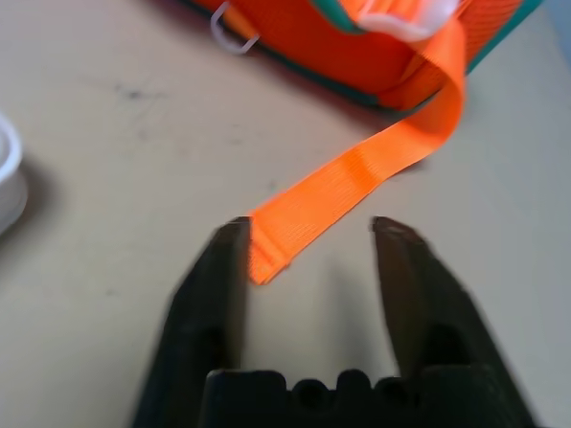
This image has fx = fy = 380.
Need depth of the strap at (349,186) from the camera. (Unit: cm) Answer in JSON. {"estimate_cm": 19.0}
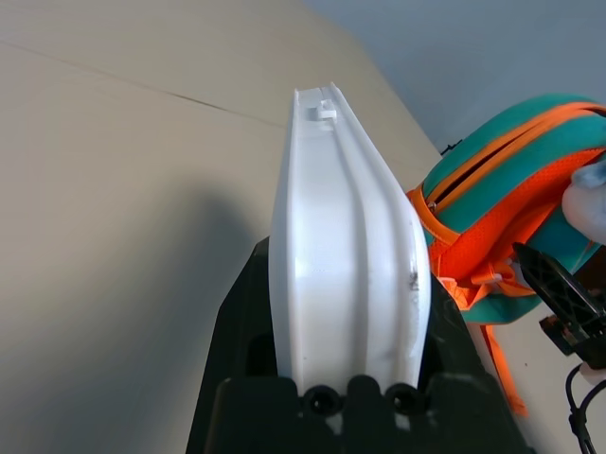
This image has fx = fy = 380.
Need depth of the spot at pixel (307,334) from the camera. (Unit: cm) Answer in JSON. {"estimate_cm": 7.3}
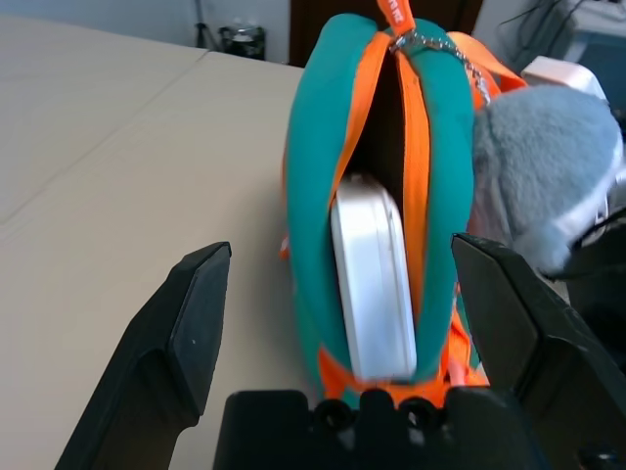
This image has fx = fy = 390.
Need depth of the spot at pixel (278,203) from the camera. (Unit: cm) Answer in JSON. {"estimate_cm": 45.6}
